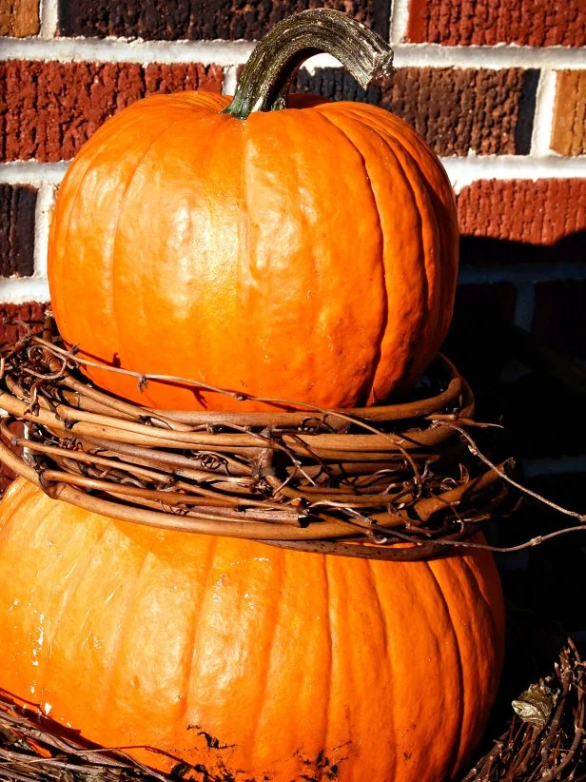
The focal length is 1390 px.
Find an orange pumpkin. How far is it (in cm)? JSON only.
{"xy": [257, 238], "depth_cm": 84.4}
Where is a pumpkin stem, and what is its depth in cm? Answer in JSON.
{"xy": [302, 47], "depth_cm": 89.0}
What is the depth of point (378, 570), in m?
0.876
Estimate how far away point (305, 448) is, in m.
0.838
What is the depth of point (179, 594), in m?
0.853
